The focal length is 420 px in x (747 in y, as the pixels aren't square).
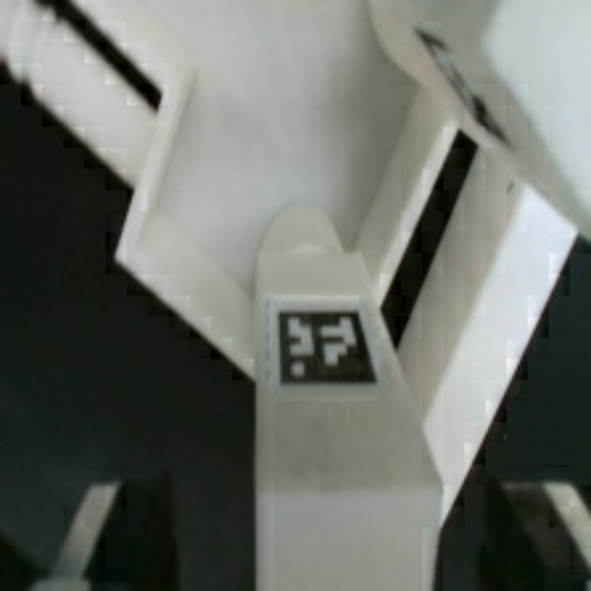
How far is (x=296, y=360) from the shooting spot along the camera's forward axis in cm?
8.7

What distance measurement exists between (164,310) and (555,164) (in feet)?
0.42

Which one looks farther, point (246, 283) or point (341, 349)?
point (246, 283)

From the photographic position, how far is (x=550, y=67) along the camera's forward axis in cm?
5.2

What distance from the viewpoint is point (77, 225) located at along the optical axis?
0.465 feet

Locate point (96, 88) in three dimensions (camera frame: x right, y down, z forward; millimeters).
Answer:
(-56, -31, 116)

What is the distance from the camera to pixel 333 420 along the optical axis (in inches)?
2.97

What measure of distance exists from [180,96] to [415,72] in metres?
0.07

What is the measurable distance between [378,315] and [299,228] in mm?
42

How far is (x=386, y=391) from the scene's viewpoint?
8.2 cm

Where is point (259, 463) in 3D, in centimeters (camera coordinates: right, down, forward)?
(-0.7, 1.6, 6.8)

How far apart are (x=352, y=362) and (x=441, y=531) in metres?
0.12

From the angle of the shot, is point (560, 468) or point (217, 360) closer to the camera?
point (217, 360)

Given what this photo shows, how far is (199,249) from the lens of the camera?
0.14m

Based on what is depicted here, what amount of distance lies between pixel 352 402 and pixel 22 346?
0.13 m

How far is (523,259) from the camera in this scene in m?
0.13

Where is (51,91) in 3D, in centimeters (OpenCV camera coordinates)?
(-6.8, -3.1, 11.5)

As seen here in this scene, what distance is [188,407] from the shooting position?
161 mm

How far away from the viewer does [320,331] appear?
0.312 ft

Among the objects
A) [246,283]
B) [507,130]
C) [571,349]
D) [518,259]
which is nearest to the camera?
[507,130]

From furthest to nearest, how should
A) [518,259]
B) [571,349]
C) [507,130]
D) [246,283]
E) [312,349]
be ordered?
[571,349]
[246,283]
[518,259]
[312,349]
[507,130]

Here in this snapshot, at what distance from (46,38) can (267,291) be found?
2.82 inches

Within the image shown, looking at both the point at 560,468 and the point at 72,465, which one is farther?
the point at 560,468
